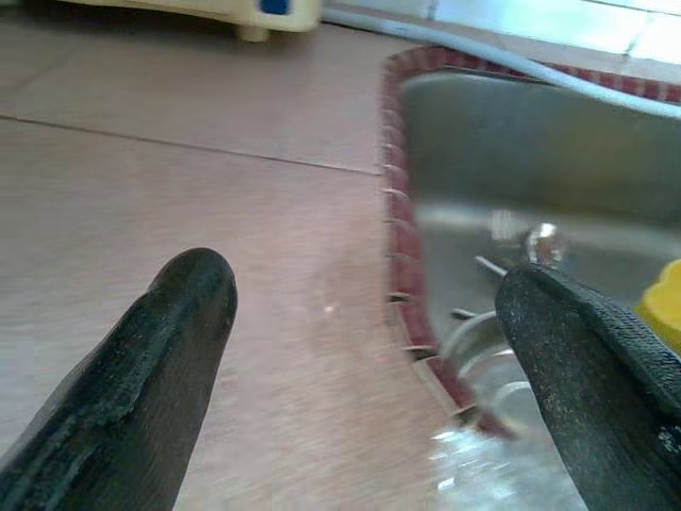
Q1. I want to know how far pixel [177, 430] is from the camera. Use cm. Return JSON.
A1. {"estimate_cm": 7.0}

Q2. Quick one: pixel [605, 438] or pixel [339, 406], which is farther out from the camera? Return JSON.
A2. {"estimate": "pixel [339, 406]"}

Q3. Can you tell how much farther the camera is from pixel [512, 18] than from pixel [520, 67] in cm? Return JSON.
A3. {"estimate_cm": 5.8}

